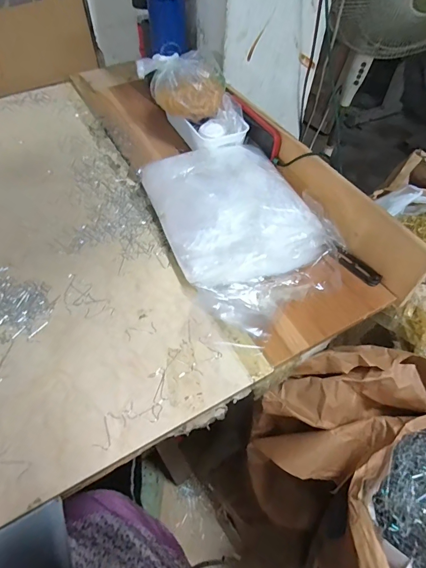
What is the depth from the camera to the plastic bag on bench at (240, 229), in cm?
51.0
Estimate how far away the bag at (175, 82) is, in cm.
61.5
